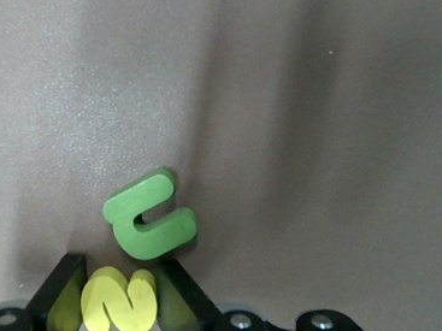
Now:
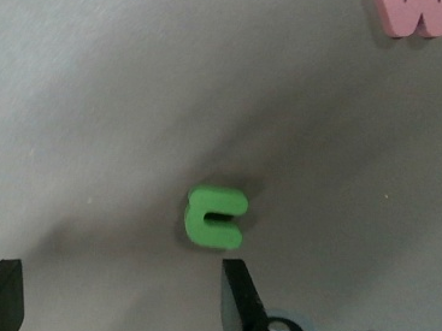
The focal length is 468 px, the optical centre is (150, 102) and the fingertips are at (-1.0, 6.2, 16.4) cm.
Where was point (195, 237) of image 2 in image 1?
[137, 252]
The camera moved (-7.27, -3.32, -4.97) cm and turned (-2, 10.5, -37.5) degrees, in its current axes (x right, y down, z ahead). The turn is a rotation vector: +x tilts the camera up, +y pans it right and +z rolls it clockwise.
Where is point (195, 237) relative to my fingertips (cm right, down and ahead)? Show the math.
Same point in image 1: (137, 252)
Lens distortion: small
Without the rotation = (137, 252) rotated by (2, -10.5, 37.5) degrees = (-31, 173)
Parallax in x = -31 - 195 = -226 px
Pixels from centre = -31 - 150 = -181 px
Depth = (focal length * move right - pixels from centre * move ahead) / parallax = (468 * (-7.27) - (-181) * (-4.97)) / (-226) = (-3402.36 - 899.57) / (-226) = -4301.93 / (-226) = 19.0 cm
Right of the camera = (x - centre x) * depth / focal length = (195 - 150) * 19.0 / 468 = 1.8 cm
Down from the camera = (y - centre y) * depth / focal length = (237 - 102) * 19.0 / 468 = 5.5 cm
Offset = (right, down, depth) - fingertips = (1.8, 5.5, 19.0) - (-1.0, 6.2, 16.4) = (2.8, -0.7, 2.6) cm
If I closed now, would that point be between the fingertips? no
